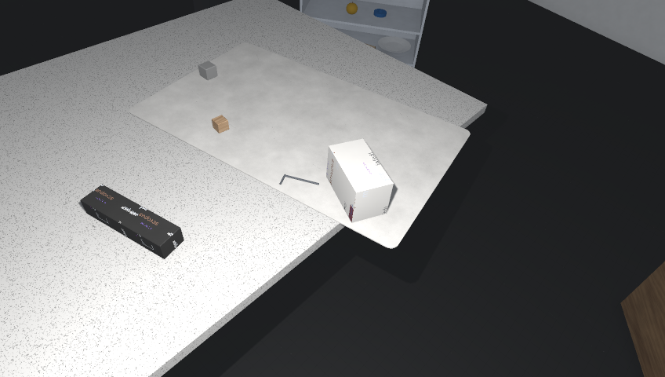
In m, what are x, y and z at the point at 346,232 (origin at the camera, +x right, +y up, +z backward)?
(0.059, -0.187, -1.886)

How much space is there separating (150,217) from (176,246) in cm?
6.3

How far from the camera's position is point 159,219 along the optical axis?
0.717m

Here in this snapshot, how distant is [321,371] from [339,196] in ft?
2.903

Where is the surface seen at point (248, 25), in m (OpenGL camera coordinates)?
(-0.244, 0.475, -1.280)

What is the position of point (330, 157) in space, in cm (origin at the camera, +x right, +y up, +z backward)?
(-0.4, 5.7, -80.9)

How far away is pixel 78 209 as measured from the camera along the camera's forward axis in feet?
2.512

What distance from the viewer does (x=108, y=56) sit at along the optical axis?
111.4cm

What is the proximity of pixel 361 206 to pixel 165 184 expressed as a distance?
370 mm

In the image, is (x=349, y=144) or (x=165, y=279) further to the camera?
(x=349, y=144)

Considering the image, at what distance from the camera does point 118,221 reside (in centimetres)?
70.8

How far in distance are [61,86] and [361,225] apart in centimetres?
77.7

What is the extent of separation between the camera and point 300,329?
156.5 centimetres

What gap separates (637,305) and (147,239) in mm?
1739

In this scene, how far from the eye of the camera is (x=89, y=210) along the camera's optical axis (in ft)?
2.437

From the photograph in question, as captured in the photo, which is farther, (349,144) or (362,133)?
(362,133)

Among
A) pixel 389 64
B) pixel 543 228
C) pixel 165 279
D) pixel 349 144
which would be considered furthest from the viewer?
pixel 543 228

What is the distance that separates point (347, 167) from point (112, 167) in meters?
0.453

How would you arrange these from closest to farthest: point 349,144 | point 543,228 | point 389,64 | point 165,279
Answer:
point 165,279, point 349,144, point 389,64, point 543,228

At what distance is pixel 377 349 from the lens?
1.531 metres

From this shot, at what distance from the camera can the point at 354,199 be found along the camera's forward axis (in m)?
0.740

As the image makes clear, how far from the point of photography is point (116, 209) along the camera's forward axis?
72.6 centimetres

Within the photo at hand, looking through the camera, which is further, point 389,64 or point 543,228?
point 543,228
